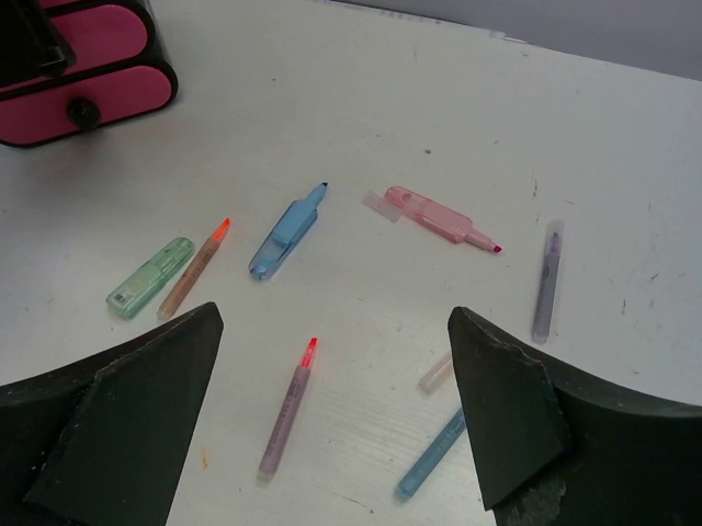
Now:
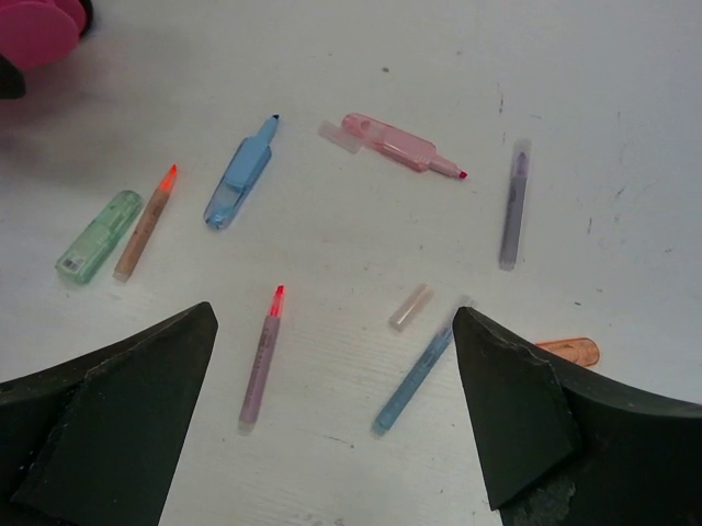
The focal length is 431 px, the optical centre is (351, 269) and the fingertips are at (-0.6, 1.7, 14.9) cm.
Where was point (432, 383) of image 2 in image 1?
[459, 452]
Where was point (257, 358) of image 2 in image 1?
[284, 407]
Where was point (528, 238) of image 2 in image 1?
[560, 313]
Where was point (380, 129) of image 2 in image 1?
[420, 202]
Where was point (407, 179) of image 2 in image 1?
[443, 249]
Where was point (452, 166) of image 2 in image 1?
[487, 239]
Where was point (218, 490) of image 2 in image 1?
out of view
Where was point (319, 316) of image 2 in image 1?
[349, 371]
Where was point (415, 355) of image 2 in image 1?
[443, 420]
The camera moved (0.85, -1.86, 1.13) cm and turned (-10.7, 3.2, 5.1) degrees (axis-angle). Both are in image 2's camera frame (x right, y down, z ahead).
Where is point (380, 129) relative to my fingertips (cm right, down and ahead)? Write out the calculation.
In image 1: (420, 202)
Lens distortion: small
With the camera's turn undone = (420, 202) rotated by (10.7, -3.2, -5.1) degrees = (388, 112)
Parallax in y = 112 - 129 = -17 px
Pixels from centre = 112 - 269 = -157 px
Depth = (focal length × move down - pixels from centre × move ahead) / parallax = (431 × (-1.86) - (-157) × 1.13) / (-17) = (-801.66 - (-177.41)) / (-17) = -624.25 / (-17) = 36.7 cm
Right of the camera = (x - centre x) × depth / focal length = (380 - 351) × 36.7 / 431 = 2.5 cm
Down from the camera = (y - centre y) × depth / focal length = (129 - 269) × 36.7 / 431 = -11.9 cm
From the fingertips = (right, down, depth) - fingertips = (2.5, -11.9, 36.7) - (-0.6, 1.7, 14.9) = (3.1, -13.6, 21.8) cm
Between the fingers? no
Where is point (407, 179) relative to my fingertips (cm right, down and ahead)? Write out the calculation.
In image 1: (443, 249)
Lens distortion: small
With the camera's turn undone = (443, 249) rotated by (10.7, -3.2, -5.1) degrees = (414, 160)
Parallax in y = 160 - 179 = -19 px
Pixels from centre = 160 - 269 = -109 px
Depth = (focal length × move down - pixels from centre × move ahead) / parallax = (431 × (-1.86) - (-109) × 1.13) / (-19) = (-801.66 - (-123.17)) / (-19) = -678.49 / (-19) = 35.7 cm
Right of the camera = (x - centre x) × depth / focal length = (407 - 351) × 35.7 / 431 = 4.6 cm
Down from the camera = (y - centre y) × depth / focal length = (179 - 269) × 35.7 / 431 = -7.5 cm
From the fingertips = (right, down, depth) - fingertips = (4.6, -7.5, 35.7) - (-0.6, 1.7, 14.9) = (5.2, -9.2, 20.8) cm
Between the fingers? no
